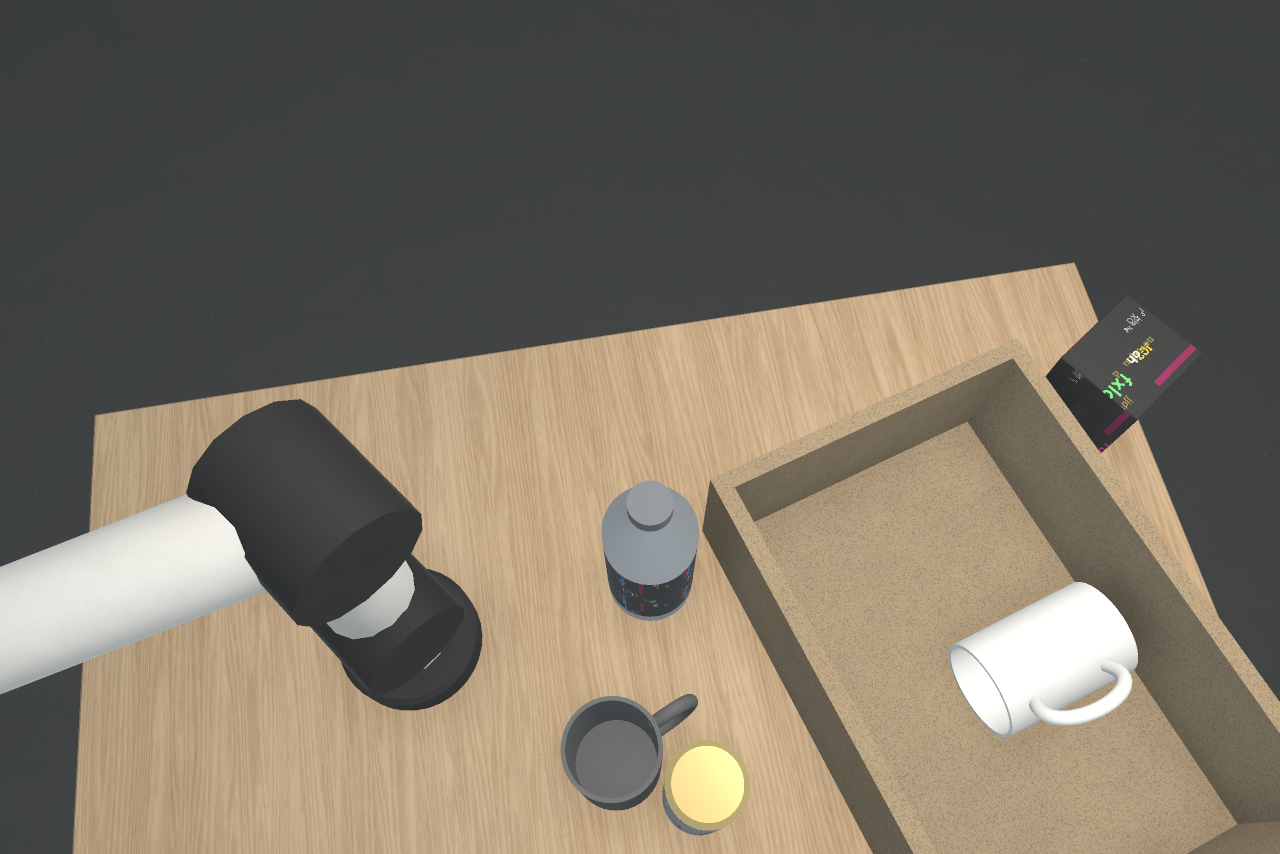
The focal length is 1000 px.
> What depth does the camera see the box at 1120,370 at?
~73.3 centimeters
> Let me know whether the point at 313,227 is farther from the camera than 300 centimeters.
No
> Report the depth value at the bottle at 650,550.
~65.4 centimeters
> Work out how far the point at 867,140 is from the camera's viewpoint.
~176.7 centimeters
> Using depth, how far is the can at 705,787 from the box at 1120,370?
~42.5 centimeters
